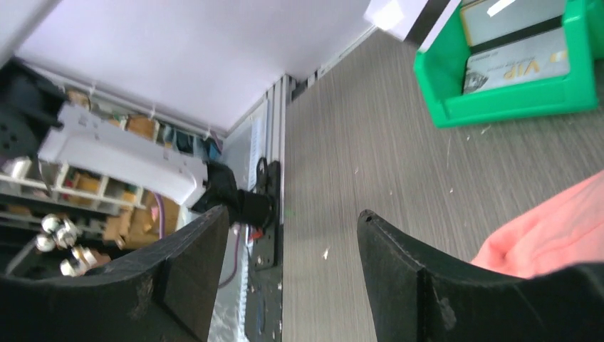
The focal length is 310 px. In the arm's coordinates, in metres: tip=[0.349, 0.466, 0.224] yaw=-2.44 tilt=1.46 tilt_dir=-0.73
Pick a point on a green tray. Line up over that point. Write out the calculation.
Green tray: pixel (563, 94)
Spot straight below the gripper: (479, 272)
Error right in the image ≈ 0.106 m
Error up in the image ≈ 0.101 m
Image right, in the arm's axes = (cos(yaw), sin(yaw)) = (cos(-2.44), sin(-2.44)) = (-0.764, -0.645)
Image up, in the arm's axes = (-sin(yaw), cos(yaw)) = (0.645, -0.764)
Move = error right * image right + error up * image up = 0.106 * (-0.764, -0.645) + 0.101 * (0.645, -0.764) = (-0.016, -0.146) m
Goal = tip + move = (0.349, 0.466) + (-0.016, -0.146) = (0.333, 0.320) m
Length of the move = sqrt((-0.016)^2 + (-0.146)^2) = 0.147 m
Lined up already (within 0.02 m)? 0.147 >= 0.02, so no
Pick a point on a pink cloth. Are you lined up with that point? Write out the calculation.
Pink cloth: pixel (550, 239)
Spot straight below the gripper: (479, 272)
Error right in the image ≈ 0.063 m
Error up in the image ≈ 0.005 m
Image right, in the arm's axes = (cos(yaw), sin(yaw)) = (cos(-2.44), sin(-2.44)) = (-0.764, -0.645)
Image up, in the arm's axes = (-sin(yaw), cos(yaw)) = (0.645, -0.764)
Move = error right * image right + error up * image up = 0.063 * (-0.764, -0.645) + 0.005 * (0.645, -0.764) = (-0.045, -0.044) m
Goal = tip + move = (0.349, 0.466) + (-0.045, -0.044) = (0.304, 0.422) m
Length of the move = sqrt((-0.045)^2 + (-0.044)^2) = 0.063 m
Lined up (within 0.02 m)? 0.063 >= 0.02, so no
